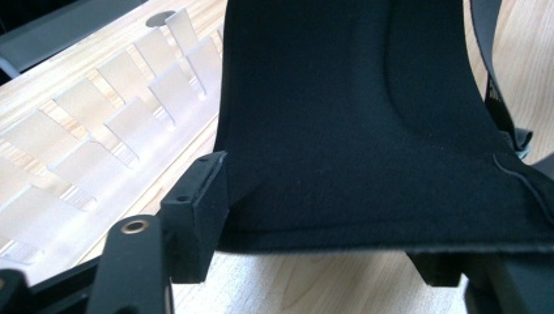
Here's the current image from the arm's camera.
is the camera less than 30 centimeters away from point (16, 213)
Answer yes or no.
Yes.
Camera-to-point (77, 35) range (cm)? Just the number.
166.5
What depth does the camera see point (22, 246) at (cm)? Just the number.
15.8
